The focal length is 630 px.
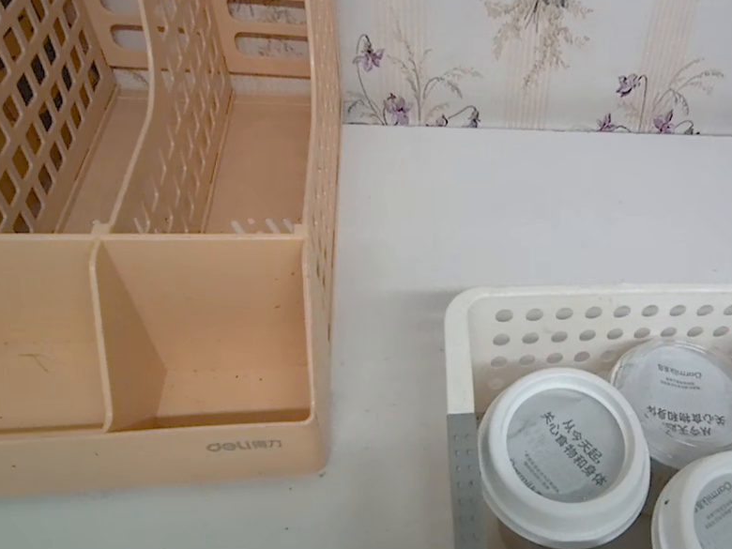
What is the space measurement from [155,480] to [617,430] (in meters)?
0.211

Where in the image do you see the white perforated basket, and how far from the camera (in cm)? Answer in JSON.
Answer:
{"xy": [722, 297], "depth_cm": 28.3}

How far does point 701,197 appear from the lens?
1.495 ft

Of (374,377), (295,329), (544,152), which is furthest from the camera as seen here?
(544,152)

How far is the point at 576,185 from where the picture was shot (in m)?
0.469

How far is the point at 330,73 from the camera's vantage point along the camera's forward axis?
47.2 cm

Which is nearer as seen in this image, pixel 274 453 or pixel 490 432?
pixel 490 432

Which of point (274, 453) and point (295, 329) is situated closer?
point (274, 453)

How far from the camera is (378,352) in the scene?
37.3 centimetres

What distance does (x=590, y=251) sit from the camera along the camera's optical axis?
420mm

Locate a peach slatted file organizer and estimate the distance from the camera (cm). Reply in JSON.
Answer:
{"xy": [40, 207], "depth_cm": 43.5}

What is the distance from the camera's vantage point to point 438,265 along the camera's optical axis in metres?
0.420

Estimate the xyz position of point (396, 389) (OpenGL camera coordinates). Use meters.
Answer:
(0.019, -0.060, -0.354)

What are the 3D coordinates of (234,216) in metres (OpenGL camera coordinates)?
(-0.078, 0.033, -0.456)

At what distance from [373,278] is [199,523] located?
0.167 metres

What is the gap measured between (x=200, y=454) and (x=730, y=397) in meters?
0.245

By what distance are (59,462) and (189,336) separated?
0.240ft

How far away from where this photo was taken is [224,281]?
315mm

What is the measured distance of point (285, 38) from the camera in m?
0.520
